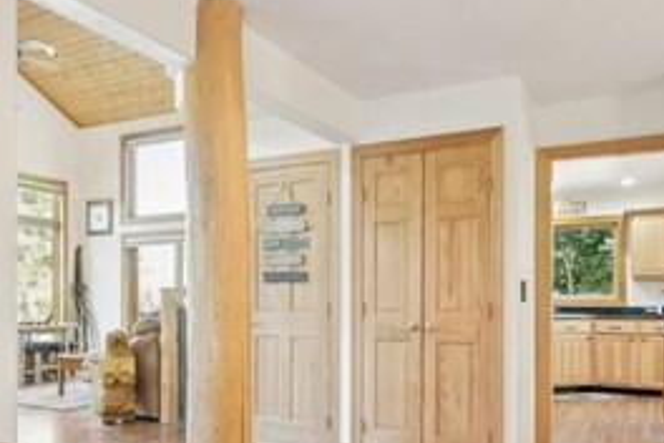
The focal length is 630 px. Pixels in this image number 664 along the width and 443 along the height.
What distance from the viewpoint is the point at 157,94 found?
7.65 metres

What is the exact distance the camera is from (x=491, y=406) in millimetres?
3824

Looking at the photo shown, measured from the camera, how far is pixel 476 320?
3.96 metres

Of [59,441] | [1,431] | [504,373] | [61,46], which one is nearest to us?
[1,431]

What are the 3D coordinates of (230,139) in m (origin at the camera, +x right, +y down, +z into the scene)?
(-0.47, -0.34, 2.81)

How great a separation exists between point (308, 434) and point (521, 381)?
4.87 ft

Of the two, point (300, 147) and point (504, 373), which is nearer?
point (504, 373)

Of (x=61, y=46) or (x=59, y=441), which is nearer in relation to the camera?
(x=59, y=441)

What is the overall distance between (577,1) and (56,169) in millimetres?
7025

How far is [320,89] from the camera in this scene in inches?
157

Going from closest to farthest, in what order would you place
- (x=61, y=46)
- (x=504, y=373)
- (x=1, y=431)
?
(x=1, y=431) → (x=504, y=373) → (x=61, y=46)

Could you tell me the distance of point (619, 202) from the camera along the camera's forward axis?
8265 mm

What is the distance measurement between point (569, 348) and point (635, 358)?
68 cm

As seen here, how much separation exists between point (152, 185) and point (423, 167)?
4763 mm

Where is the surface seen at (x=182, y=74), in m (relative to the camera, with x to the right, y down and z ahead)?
(-0.70, -0.65, 2.92)

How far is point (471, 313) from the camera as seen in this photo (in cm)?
398

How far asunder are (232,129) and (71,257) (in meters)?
6.38

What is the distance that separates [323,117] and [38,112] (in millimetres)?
5602

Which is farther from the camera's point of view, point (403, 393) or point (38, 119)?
point (38, 119)

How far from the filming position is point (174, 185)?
25.8 ft

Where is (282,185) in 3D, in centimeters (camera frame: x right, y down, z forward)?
(-39, -23, 464)

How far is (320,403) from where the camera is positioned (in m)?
4.30

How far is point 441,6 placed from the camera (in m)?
3.11
